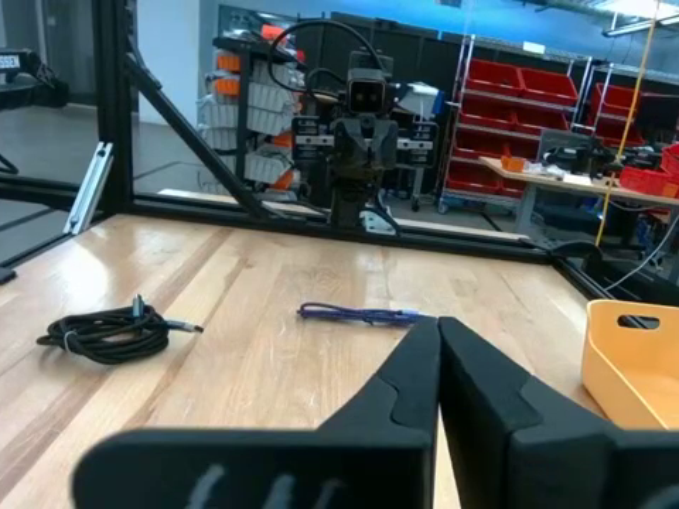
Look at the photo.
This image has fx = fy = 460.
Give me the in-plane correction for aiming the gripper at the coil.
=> Roughly 23.6 centimeters to the left and 13.3 centimeters down.
